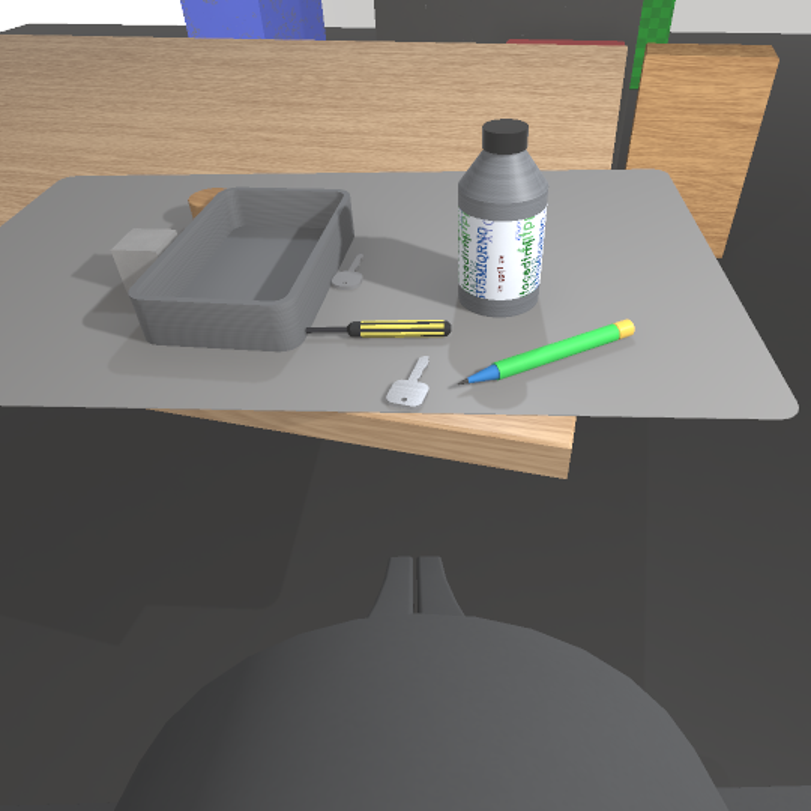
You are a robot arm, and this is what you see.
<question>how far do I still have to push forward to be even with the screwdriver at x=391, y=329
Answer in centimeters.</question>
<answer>29.9 cm</answer>
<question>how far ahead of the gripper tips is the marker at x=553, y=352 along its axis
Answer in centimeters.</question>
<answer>26.3 cm</answer>
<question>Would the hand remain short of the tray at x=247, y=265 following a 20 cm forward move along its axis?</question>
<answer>yes</answer>
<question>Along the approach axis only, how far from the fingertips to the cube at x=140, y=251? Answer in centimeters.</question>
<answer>36.2 cm</answer>
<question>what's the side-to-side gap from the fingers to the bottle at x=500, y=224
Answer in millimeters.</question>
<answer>right: 60 mm</answer>
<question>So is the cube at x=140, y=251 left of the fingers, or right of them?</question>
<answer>left</answer>
